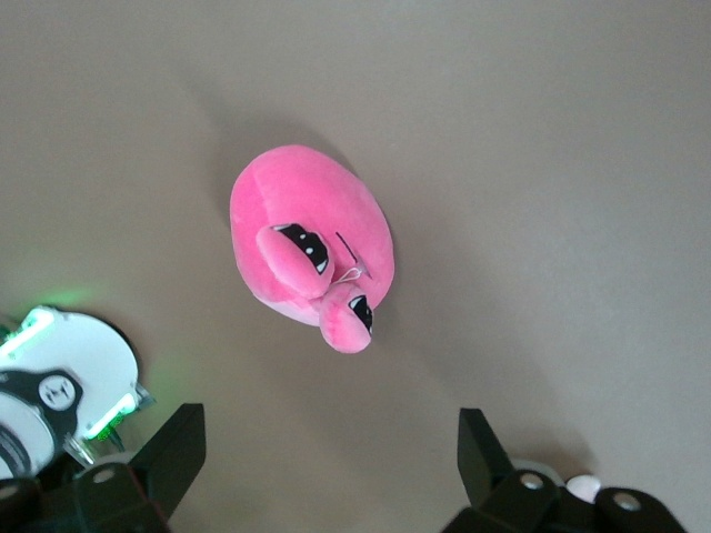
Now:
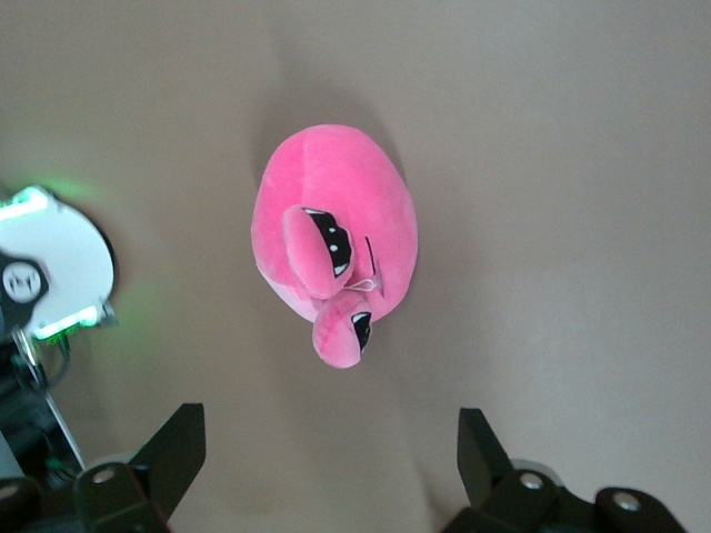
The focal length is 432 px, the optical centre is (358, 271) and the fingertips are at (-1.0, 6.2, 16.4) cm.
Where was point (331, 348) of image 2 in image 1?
[341, 336]
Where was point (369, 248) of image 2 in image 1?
[342, 241]
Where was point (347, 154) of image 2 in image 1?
[294, 169]
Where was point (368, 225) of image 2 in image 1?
[334, 222]
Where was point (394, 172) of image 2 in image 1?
[341, 169]
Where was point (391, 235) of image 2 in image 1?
[358, 223]
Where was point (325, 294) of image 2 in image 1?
[316, 291]
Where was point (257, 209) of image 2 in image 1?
[235, 246]
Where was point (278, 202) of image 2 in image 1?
[250, 232]
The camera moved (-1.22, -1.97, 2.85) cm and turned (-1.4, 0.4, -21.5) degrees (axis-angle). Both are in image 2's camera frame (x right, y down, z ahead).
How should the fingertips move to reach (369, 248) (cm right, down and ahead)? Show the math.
In image 1: (342, 241)
Lens distortion: small
With the camera's turn undone = (342, 241) rotated by (1.4, -0.4, 21.5) degrees = (353, 226)
Shift in y = 226 - 248 = -22 px
Pixels from centre = 226 - 271 = -45 px
Depth = (focal length × move down - pixels from centre × move ahead) / shift = (432 × (-1.97) - (-45) × 2.85) / (-22) = (-851.04 - (-128.25)) / (-22) = -722.79 / (-22) = 32.9 cm
Right of the camera = (x - centre x) × depth / focal length = (369 - 358) × 32.9 / 432 = 0.8 cm
Down from the camera = (y - centre y) × depth / focal length = (248 - 271) × 32.9 / 432 = -1.8 cm
Offset = (right, down, depth) - fingertips = (0.8, -1.8, 32.9) - (-1.0, 6.2, 16.4) = (1.8, -8.0, 16.5) cm
Between the fingers? no
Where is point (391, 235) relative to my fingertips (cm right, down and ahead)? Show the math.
In image 1: (358, 223)
Lens distortion: small
With the camera's turn undone = (358, 223) rotated by (1.4, -0.4, 21.5) degrees = (375, 215)
Shift in y = 215 - 235 = -20 px
Pixels from centre = 215 - 271 = -56 px
Depth = (focal length × move down - pixels from centre × move ahead) / shift = (432 × (-1.97) - (-56) × 2.85) / (-20) = (-851.04 - (-159.6)) / (-20) = -691.44 / (-20) = 34.6 cm
Right of the camera = (x - centre x) × depth / focal length = (391 - 358) × 34.6 / 432 = 2.6 cm
Down from the camera = (y - centre y) × depth / focal length = (235 - 271) × 34.6 / 432 = -2.9 cm
Offset = (right, down, depth) - fingertips = (2.6, -2.9, 34.6) - (-1.0, 6.2, 16.4) = (3.6, -9.1, 18.2) cm
Between the fingers? no
